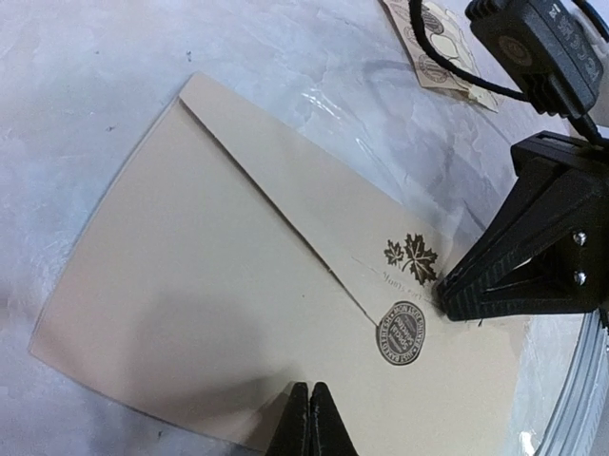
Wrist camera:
camera-to-spot at x=430, y=221 distance	156 millimeters
the spot at x=133, y=172 to the spot at x=430, y=221 dist	130 millimeters
which farther the spot at x=430, y=327 or the spot at x=133, y=172	the spot at x=430, y=327
real distance the spot at x=286, y=162 to the spot at x=146, y=334	77 millimeters
depth difference (the spot at x=494, y=163 farther than the spot at x=309, y=244)	94 millimeters
